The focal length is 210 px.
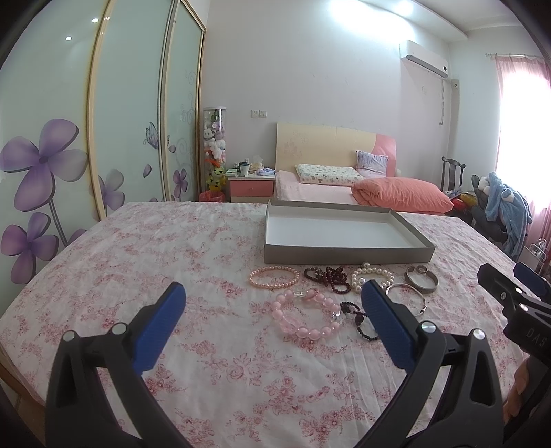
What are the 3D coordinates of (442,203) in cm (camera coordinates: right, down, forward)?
(120.0, -15.4, 116.4)

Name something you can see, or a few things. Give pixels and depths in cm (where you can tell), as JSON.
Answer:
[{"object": "mirrored wardrobe", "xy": [103, 121]}, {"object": "dark red bead string", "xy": [326, 278]}, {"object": "small pink bead bracelet", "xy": [274, 278]}, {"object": "orange quilt", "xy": [399, 196], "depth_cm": 119.4}, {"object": "empty grey tray", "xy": [344, 254], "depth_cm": 31.6}, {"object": "chunky pink bracelet", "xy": [307, 317]}]

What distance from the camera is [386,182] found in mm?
1330

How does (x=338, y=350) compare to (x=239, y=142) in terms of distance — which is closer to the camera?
(x=338, y=350)

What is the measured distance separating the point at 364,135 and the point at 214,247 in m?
2.38

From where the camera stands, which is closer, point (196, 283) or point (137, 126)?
point (196, 283)

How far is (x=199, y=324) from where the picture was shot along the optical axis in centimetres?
21.0

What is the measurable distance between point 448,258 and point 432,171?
2.94 m

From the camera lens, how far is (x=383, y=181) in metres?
1.36

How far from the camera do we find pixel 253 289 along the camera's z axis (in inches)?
10.69

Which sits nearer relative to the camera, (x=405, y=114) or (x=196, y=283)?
(x=196, y=283)

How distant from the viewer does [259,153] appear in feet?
7.43

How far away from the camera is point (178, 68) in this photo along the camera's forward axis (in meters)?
1.33

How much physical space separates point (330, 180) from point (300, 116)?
83.8 cm

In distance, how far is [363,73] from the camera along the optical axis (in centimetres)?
187.4

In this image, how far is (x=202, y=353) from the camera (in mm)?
176

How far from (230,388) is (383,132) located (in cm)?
277.0

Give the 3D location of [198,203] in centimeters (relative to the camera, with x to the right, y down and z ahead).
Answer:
(-21.0, -6.1, 55.8)
